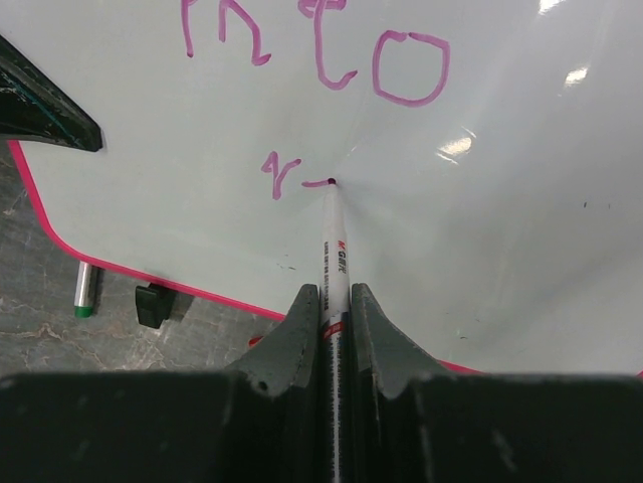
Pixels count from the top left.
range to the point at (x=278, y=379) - 0.073 meters.
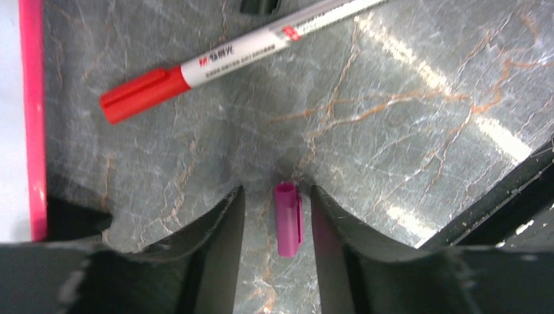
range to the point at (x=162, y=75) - 0.114 meters.
